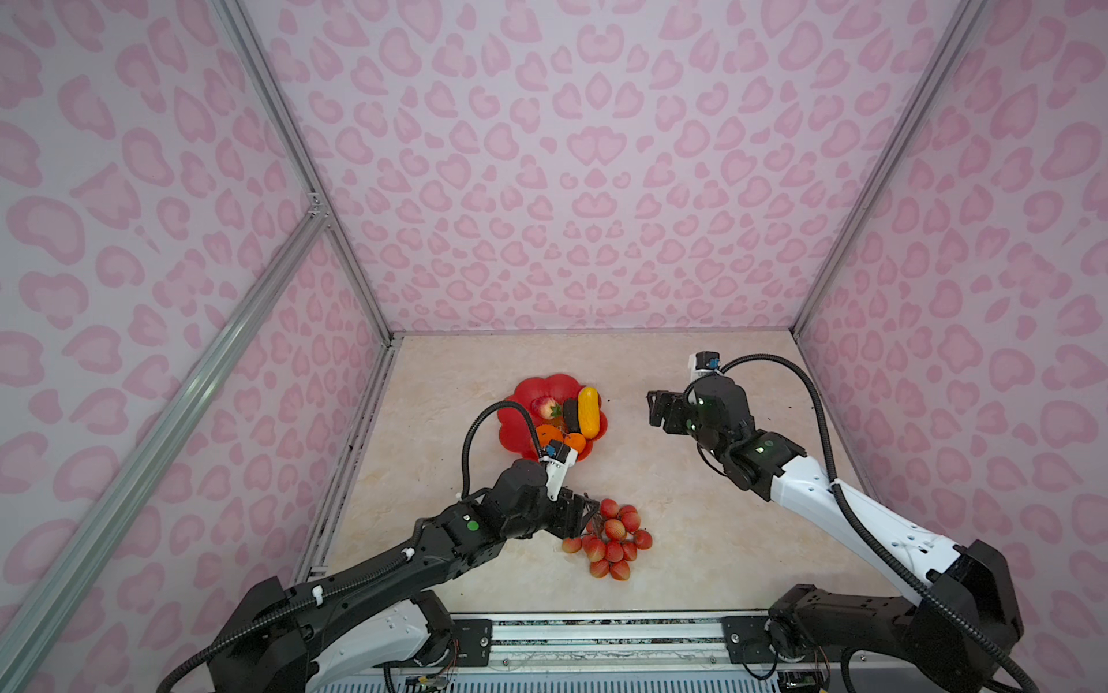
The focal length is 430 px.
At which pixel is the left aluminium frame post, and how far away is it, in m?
(318, 198), 0.922 m
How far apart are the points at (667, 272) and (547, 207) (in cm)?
35.3
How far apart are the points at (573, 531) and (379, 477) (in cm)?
50.4
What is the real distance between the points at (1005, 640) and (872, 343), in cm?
71.2
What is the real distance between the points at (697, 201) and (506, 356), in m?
0.617
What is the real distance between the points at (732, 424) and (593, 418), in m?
0.418
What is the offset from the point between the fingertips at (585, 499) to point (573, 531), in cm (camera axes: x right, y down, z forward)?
-2.2, 2.3, -9.1
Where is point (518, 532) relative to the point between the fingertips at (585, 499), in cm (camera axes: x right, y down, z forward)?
-10.5, 0.7, -14.0
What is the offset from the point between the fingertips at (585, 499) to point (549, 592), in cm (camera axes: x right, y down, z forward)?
-6.7, 17.9, 2.0
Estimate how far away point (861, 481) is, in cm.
99.1
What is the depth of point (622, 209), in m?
0.993
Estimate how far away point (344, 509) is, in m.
0.926
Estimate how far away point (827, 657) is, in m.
0.729
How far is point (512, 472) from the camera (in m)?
0.606
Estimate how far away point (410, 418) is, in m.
1.060
